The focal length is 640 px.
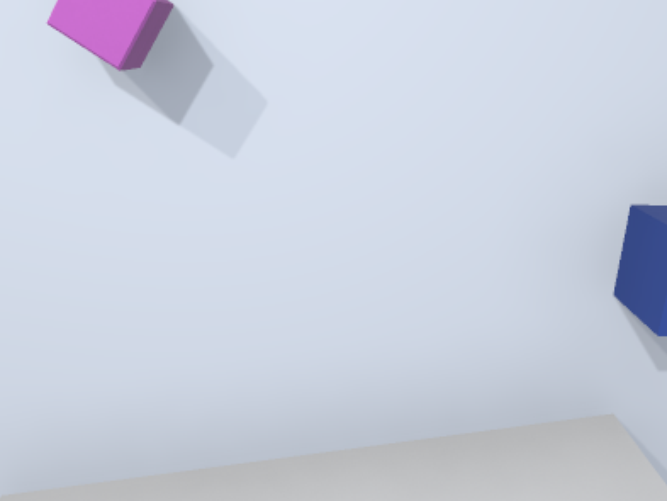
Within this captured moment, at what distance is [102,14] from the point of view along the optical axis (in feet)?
0.502

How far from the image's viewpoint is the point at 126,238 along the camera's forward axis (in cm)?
18.9

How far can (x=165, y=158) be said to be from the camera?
182 mm

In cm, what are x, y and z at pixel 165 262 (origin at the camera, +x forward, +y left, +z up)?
(19.2, 4.9, -0.4)

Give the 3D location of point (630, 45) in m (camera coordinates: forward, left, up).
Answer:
(0.172, -0.081, 0.056)

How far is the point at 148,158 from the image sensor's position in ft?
0.598

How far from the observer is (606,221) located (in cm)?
18.8

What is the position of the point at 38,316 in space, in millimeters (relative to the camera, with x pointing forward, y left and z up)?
(197, 89, -20)

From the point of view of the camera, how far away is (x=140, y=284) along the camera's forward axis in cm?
19.4

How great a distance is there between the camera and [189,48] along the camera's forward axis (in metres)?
0.173

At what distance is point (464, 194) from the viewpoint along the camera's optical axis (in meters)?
0.185

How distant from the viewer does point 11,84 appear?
6.93 inches
